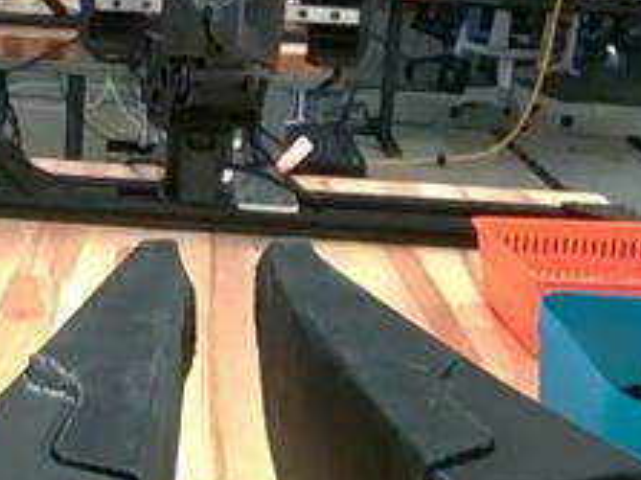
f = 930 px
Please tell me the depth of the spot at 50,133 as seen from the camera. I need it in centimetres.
Estimated at 264.3 centimetres.
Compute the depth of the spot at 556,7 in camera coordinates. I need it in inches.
Roughly 152.4 inches from the viewpoint.
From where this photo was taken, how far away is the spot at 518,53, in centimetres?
Close to 418.0 centimetres.
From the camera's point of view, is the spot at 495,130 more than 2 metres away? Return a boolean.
true
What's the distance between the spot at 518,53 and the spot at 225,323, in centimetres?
Roughly 378.2 centimetres.
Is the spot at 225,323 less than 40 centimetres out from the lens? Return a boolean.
false
